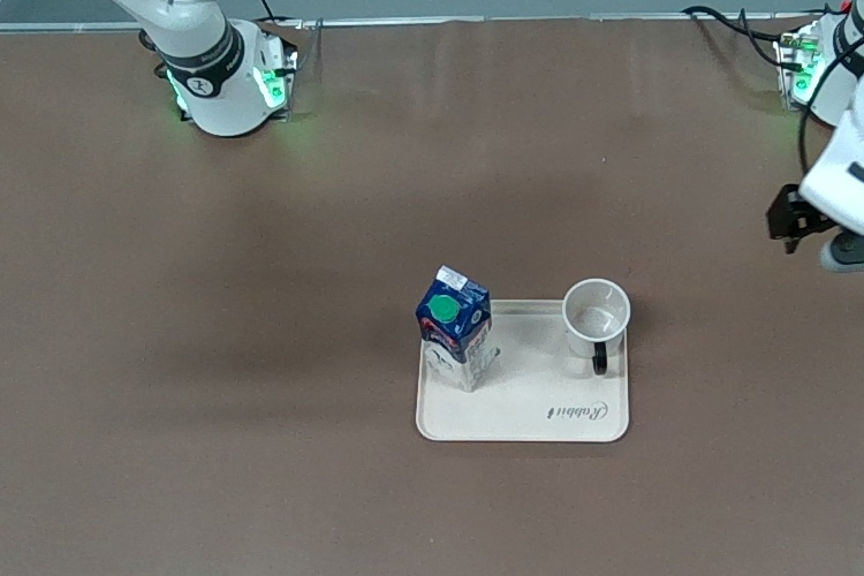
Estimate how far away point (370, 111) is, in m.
1.293
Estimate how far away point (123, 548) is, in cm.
104.8
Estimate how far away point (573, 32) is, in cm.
133.7
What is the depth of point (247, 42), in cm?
122.3
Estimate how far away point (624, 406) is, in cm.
110.0
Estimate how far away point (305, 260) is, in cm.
120.1
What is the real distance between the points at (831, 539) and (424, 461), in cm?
57.3
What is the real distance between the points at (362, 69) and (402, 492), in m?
0.751
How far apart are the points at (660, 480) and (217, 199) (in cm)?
83.8
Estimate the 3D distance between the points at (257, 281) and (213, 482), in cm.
31.9
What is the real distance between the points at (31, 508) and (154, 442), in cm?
18.5
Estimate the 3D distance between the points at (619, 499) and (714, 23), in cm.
86.8
